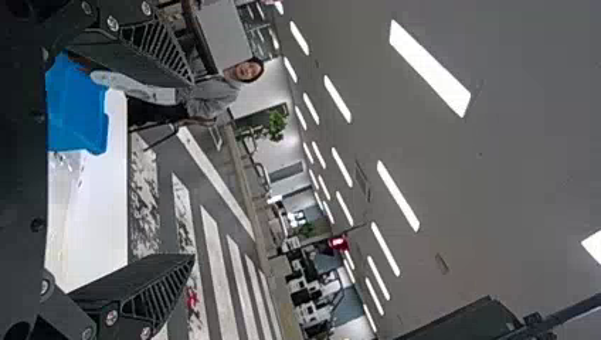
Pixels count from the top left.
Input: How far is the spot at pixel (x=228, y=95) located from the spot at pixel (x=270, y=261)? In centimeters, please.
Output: 534.6
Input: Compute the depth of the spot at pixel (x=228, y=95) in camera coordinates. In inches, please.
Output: 93.6
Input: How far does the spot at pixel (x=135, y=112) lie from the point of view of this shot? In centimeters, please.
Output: 219.8
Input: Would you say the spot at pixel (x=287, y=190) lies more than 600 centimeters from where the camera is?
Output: Yes
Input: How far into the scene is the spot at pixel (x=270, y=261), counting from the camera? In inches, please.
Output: 275.5
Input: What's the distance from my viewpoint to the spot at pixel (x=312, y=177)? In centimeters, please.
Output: 832.7
